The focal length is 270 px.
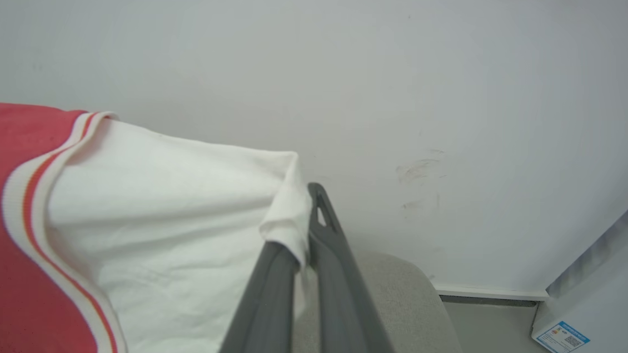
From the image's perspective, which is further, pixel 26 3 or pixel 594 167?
pixel 594 167

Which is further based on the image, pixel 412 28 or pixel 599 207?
pixel 599 207

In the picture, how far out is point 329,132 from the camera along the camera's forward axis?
1.692ft

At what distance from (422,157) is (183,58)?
47.6cm

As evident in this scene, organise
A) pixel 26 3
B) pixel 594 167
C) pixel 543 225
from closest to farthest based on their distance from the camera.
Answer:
pixel 26 3 → pixel 594 167 → pixel 543 225

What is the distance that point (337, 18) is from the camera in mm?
408

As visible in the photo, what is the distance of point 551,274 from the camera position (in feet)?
2.31

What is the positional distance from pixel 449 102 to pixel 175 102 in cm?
49.2

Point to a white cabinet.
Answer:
(616, 267)

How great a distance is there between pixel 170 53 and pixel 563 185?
84.1 cm

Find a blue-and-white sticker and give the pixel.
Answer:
(561,338)

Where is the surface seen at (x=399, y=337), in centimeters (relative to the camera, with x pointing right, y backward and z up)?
(11.9, -37.2, -22.3)

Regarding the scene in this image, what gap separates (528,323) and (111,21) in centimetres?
111.5

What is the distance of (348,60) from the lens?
0.44 metres

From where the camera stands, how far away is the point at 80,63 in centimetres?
43.0

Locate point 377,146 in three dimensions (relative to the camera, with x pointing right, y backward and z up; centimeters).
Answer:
(12.5, -53.5, 5.9)

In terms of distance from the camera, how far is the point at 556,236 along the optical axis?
2.240ft

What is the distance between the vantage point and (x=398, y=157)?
21.62 inches

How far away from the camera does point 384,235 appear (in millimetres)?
676
